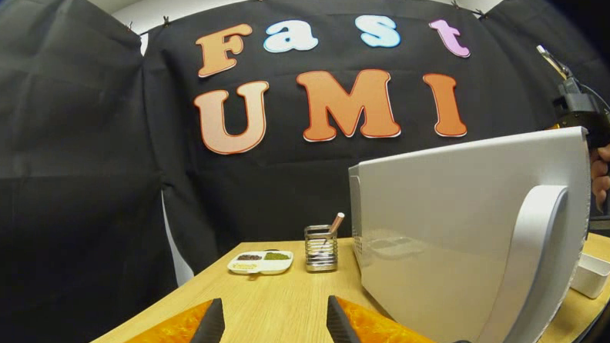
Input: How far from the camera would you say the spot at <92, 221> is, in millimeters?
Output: 527
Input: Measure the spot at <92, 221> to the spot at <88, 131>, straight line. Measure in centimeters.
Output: 35
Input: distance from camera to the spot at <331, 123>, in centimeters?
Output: 89
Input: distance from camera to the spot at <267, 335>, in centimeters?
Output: 28
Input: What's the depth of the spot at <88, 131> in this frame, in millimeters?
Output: 572
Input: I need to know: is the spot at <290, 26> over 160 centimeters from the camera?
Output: No.
